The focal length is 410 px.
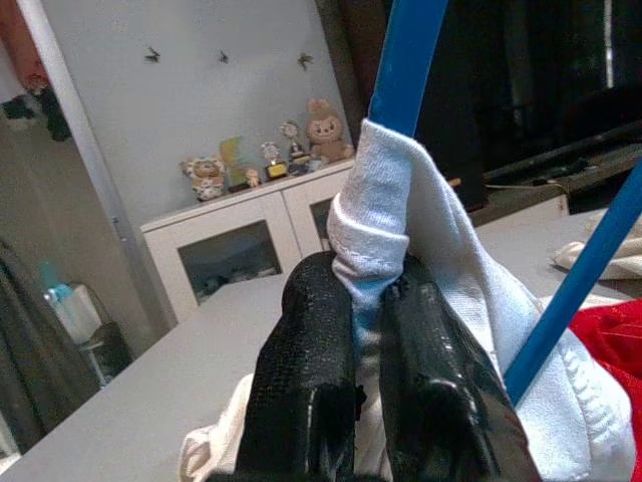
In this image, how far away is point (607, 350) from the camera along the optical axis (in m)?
0.26

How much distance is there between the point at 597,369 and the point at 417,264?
5.7cm

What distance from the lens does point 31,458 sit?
47.3 cm

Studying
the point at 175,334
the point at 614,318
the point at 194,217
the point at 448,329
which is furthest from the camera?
the point at 194,217

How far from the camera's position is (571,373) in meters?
0.10

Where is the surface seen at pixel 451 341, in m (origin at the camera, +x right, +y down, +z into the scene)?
(0.020, 0.016, 0.065)

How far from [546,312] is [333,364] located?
0.184ft

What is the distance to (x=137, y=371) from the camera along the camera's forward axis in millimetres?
628

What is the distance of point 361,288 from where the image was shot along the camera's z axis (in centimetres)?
7.7

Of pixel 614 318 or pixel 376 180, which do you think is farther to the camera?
pixel 614 318

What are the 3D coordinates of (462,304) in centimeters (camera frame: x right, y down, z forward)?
(3.0, 1.4, 8.9)

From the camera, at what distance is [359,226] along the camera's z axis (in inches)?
2.95

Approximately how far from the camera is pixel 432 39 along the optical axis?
0.221 ft

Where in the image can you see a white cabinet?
[242,242]

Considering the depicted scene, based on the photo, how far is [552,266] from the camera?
21.96 inches

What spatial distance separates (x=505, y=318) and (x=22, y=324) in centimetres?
137.4

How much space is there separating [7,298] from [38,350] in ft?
0.55

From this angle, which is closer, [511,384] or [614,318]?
[511,384]
